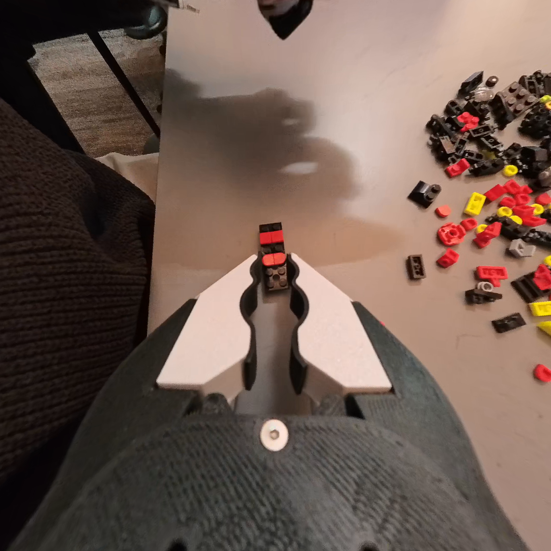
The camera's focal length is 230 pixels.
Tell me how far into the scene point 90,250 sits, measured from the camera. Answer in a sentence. Along the camera's viewing axis, point 90,250 is 12.5cm out.
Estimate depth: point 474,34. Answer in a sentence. The depth of point 474,34 is 20.8cm.
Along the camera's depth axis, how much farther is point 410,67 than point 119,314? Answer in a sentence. Along the depth axis, point 410,67 lies beyond point 119,314 by 6.9cm.
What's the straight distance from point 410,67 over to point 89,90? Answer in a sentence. In the real scene, point 410,67 and point 89,90 are separated by 163.3cm, point to point.
